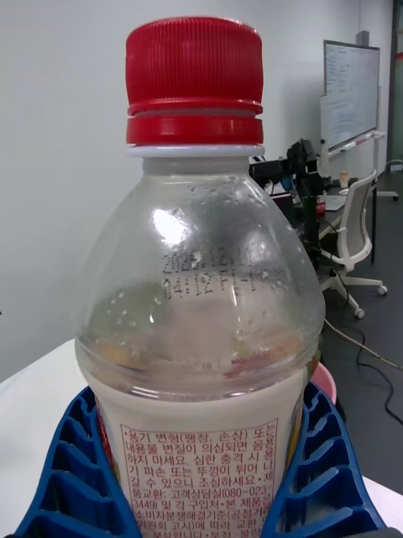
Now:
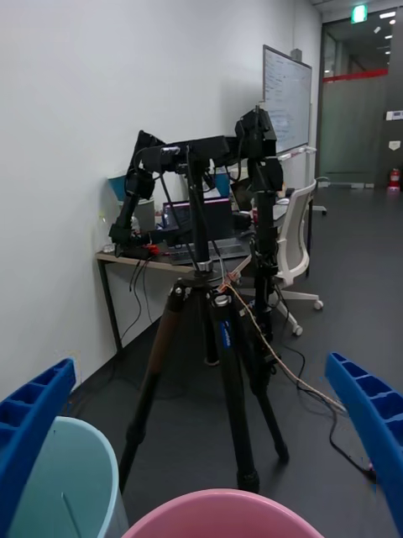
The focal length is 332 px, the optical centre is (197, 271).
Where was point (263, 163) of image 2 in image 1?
[306, 178]
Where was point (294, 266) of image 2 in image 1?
[355, 253]
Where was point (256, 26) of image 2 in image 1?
[318, 19]
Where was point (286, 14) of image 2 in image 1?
out of view
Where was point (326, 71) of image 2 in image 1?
[399, 47]
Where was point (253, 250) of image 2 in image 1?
[302, 239]
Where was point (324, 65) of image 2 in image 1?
[397, 40]
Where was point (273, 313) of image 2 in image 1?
[336, 298]
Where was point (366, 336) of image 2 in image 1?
out of view
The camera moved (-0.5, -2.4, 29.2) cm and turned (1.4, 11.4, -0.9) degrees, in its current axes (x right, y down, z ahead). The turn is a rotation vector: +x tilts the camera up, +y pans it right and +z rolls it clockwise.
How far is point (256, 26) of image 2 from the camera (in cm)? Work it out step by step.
Match in image 1: (318, 19)
Lens distortion: too large to triangulate
Depth by eye ~ 313.4 cm
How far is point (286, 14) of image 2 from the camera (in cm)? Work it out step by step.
Match in image 1: out of view, so can't triangulate
Depth by eye ~ 378.4 cm
